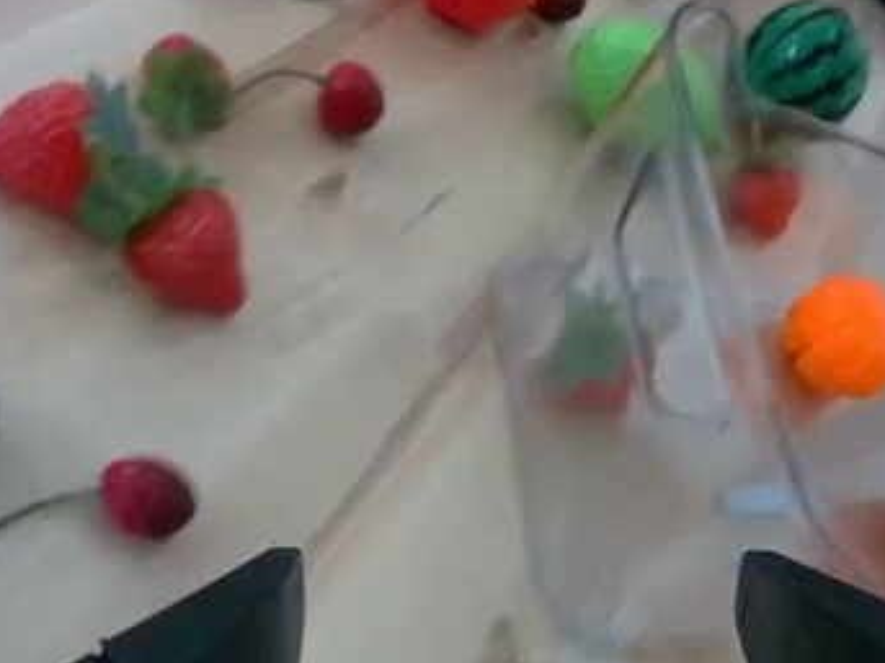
**Camera distance of the small red cherry located at (558,14), in meters?**
0.368

**Camera distance of the red strawberry located at (32,161), in meters?**
0.208

**You're looking through the wrist camera. How would you move to aim straight at the red strawberry located at (32,161), in meters?**
0.115 left / 0.050 up

**Where is the small red cherry located at (558,14) vertically relative to where my hand is pointing, in the wrist camera image, in meters?**
0.107 up

**Must the end effector translate rightward to align with the small red cherry located at (558,14)?**
yep

